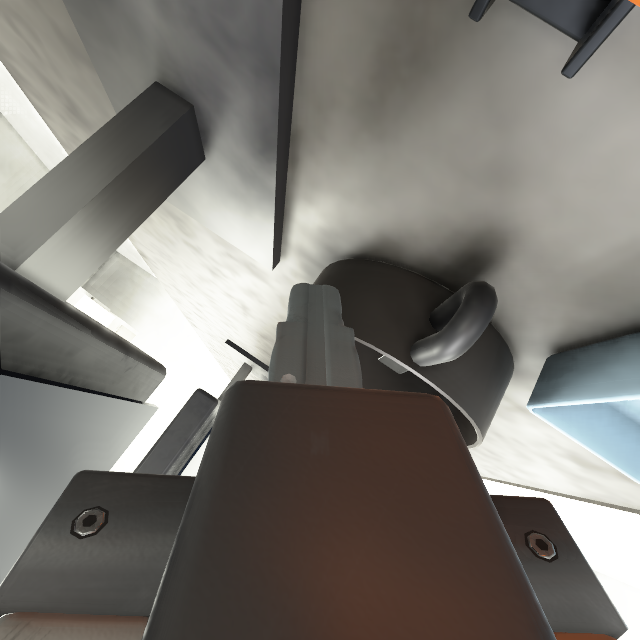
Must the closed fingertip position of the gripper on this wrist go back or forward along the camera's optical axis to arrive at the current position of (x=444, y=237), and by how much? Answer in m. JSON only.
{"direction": "forward", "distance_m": 0.061}

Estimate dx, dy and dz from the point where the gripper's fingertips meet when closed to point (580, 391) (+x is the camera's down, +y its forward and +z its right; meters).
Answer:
(0.050, 0.045, 0.154)

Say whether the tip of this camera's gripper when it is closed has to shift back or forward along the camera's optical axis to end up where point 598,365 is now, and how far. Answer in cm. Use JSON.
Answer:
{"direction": "forward", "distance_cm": 4.4}

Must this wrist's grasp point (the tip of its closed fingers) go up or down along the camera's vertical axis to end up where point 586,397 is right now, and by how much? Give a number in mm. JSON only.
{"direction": "down", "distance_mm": 52}

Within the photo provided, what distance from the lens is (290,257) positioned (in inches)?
15.04

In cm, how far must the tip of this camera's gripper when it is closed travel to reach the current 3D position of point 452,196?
10.0

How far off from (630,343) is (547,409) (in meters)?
0.075

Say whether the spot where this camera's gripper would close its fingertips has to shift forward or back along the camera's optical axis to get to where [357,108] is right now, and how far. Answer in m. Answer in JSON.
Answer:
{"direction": "forward", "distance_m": 0.020}

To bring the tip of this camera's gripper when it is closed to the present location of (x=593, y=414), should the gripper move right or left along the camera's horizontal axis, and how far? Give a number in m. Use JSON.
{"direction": "right", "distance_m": 0.196}

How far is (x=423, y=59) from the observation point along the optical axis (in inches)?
5.94

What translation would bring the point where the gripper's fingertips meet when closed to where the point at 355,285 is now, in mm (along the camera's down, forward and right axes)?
(-18, 113, 30)

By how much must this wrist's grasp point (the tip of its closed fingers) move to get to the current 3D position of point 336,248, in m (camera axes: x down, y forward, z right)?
(-0.052, 0.146, 0.017)

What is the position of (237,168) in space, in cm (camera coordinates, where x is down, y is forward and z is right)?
(-11.1, 27.0, -6.1)

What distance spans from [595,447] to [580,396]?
7.2 cm

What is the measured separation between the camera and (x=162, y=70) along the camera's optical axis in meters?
0.226

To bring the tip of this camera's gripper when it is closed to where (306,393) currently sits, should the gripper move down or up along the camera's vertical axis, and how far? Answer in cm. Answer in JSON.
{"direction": "down", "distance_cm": 1.9}

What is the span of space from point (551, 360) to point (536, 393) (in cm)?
2.7

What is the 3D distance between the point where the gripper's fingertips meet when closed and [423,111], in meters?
0.101

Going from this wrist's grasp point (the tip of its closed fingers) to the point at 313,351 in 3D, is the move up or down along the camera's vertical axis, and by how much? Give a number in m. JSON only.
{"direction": "down", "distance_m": 0.019}

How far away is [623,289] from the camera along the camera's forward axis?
187 mm
